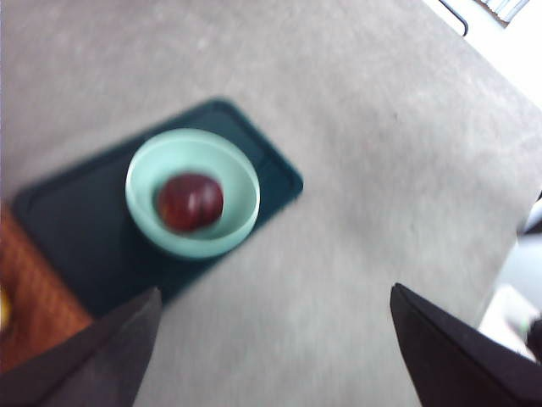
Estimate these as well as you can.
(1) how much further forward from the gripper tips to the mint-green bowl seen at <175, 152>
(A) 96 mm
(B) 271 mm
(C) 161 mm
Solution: B
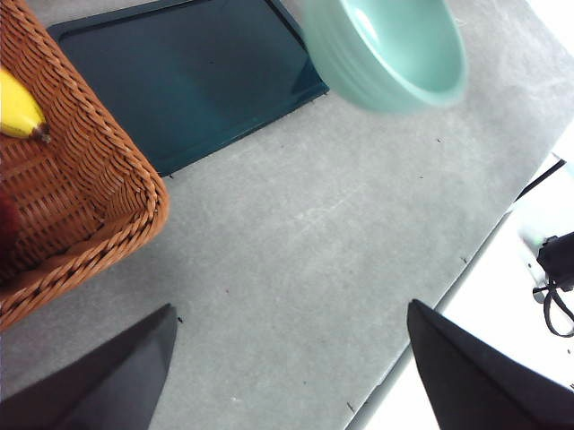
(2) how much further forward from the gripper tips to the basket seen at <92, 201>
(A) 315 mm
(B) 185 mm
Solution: B
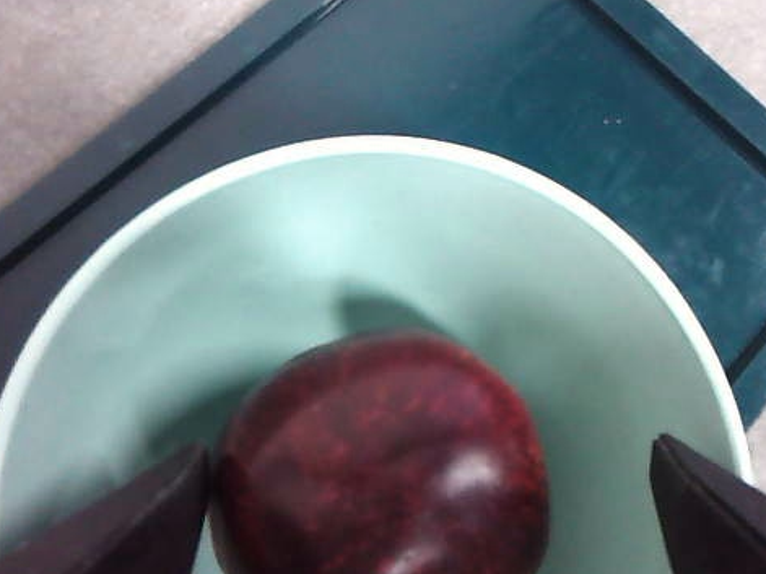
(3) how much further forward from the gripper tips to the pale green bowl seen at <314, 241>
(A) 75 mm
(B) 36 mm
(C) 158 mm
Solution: B
